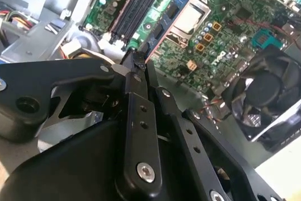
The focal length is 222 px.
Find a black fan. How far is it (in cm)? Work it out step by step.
Location: (274, 94)
Opposite edges: (234, 117), (295, 61)
Size in the image = sqrt((295 - 234)**2 + (117 - 61)**2) = 83 px
Real size ~ 9.1 cm
Depth = focal length * real size / size in the image = 222 * 9.1 / 83 = 24.3 cm
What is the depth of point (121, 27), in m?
0.311
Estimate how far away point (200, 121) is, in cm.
11.0
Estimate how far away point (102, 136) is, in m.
0.078
